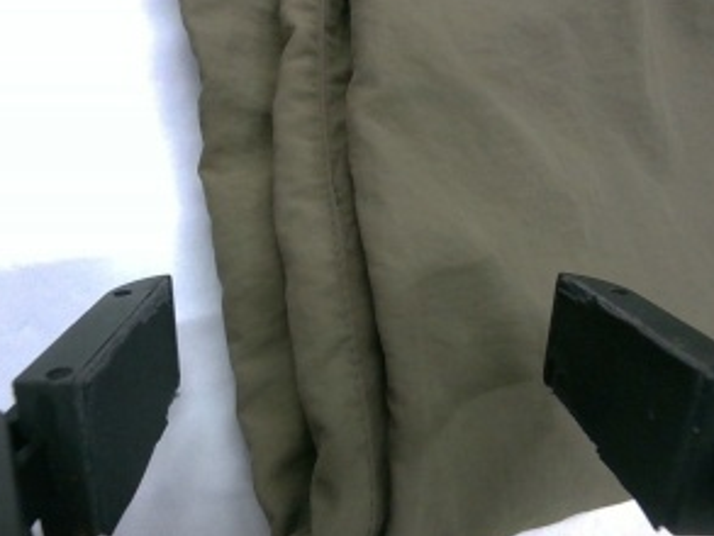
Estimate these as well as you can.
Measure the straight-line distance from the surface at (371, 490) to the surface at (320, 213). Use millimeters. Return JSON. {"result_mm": 51}
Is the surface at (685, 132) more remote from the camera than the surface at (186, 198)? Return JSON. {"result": true}
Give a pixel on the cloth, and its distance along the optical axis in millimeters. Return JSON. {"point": [318, 378], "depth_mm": 94}
